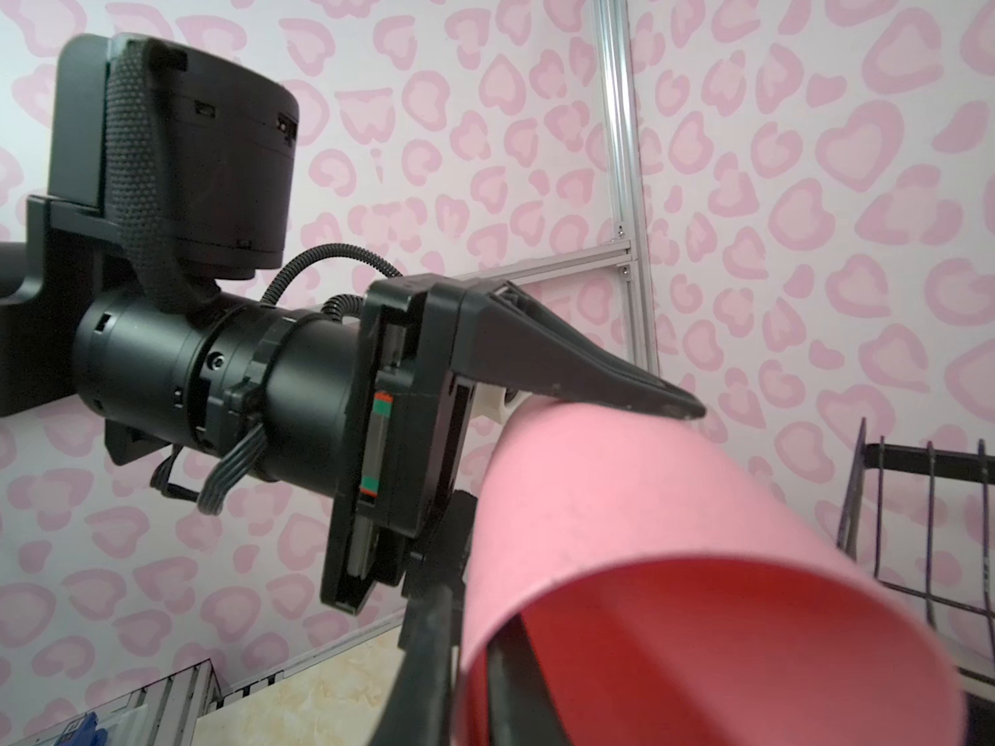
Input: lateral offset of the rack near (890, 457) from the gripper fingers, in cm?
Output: 29.4cm right
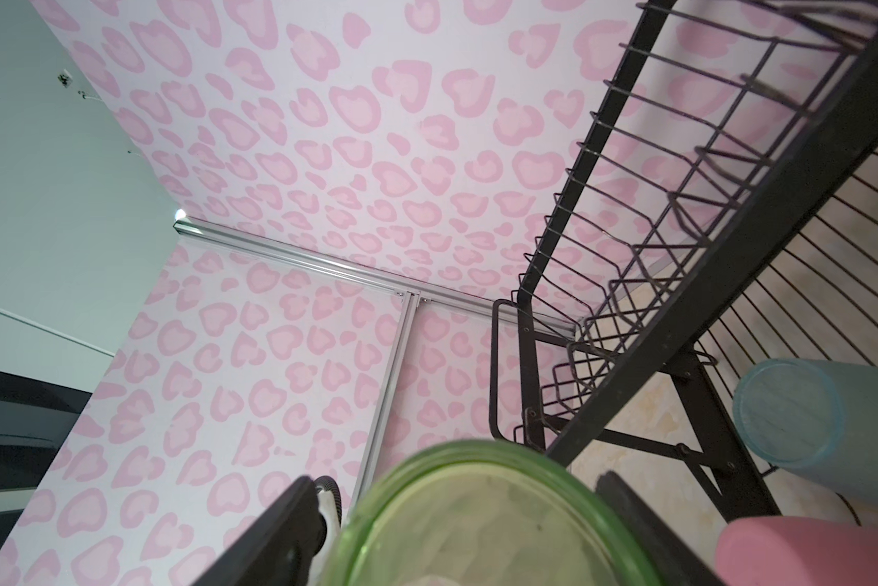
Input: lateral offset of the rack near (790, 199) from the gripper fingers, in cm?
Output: 11.3cm right
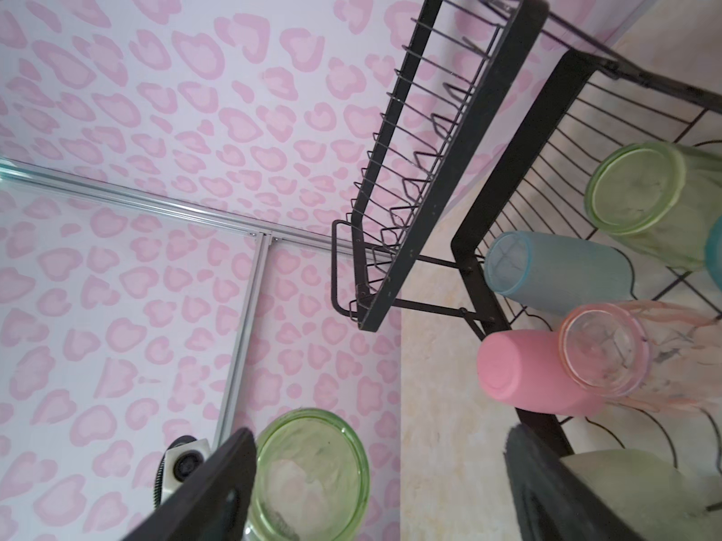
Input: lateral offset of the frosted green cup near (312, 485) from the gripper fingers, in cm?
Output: 3.1cm left
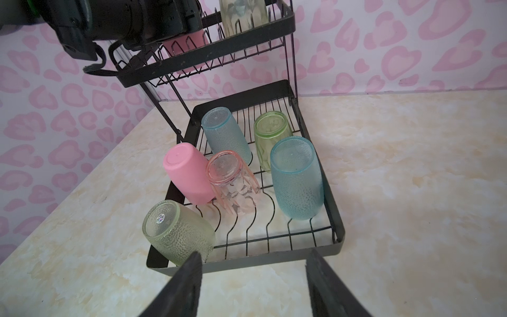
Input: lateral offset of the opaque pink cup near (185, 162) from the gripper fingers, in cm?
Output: 11.0cm left
